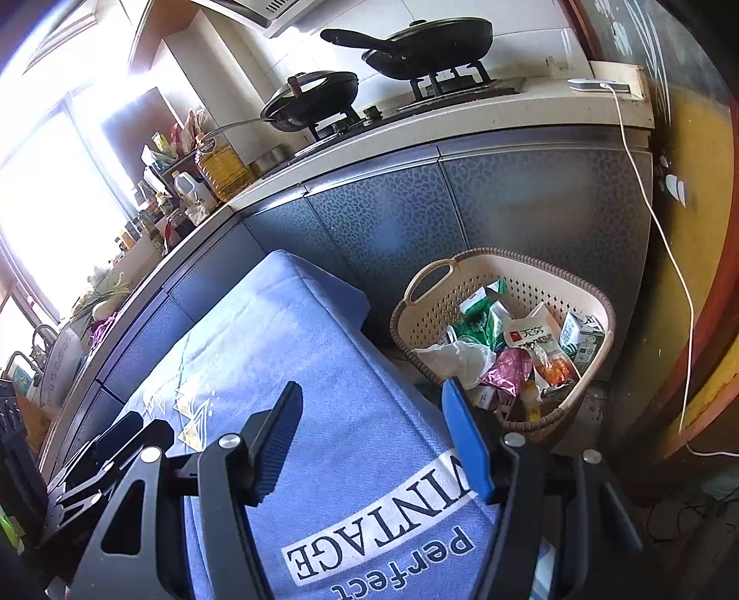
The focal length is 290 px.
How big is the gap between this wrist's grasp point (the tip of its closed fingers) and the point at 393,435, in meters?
0.07

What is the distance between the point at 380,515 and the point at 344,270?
2.414 feet

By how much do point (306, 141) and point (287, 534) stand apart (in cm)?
138.1

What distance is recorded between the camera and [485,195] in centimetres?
42.9

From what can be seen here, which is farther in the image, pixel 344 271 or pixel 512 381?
pixel 344 271

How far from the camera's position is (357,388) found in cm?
21.5

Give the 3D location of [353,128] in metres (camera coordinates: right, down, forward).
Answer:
(-0.044, -0.448, 0.573)

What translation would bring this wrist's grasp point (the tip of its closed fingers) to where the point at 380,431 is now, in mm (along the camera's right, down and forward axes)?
(5, 45, 57)

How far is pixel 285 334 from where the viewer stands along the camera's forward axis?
0.30 metres

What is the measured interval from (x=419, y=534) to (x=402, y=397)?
100 mm

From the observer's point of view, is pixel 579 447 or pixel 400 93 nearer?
pixel 579 447

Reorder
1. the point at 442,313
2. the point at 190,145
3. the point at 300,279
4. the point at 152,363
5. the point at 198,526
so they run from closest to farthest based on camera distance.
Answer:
1. the point at 198,526
2. the point at 300,279
3. the point at 442,313
4. the point at 152,363
5. the point at 190,145

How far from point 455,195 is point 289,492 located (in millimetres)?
501

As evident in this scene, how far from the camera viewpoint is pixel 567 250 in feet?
1.35

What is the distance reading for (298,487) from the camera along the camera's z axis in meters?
0.19

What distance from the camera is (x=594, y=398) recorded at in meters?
0.62

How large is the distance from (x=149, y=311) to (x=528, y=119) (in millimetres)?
1027

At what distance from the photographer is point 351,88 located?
0.63 meters

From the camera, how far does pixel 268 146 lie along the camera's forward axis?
3.645 feet

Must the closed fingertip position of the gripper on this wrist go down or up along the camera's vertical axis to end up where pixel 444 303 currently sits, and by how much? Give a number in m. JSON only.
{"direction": "up", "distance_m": 0.057}

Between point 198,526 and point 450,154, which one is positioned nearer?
point 198,526

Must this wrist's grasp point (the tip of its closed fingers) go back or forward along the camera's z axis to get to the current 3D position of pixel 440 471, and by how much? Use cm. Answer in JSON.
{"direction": "forward", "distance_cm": 2.2}

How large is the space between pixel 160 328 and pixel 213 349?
0.56 m

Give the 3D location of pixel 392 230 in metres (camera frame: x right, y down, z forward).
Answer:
(0.046, -0.189, 0.613)

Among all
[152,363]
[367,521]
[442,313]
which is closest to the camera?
[367,521]

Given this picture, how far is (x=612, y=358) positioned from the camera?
0.51m

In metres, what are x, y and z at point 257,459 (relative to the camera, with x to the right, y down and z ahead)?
(-0.033, 0.042, 0.070)
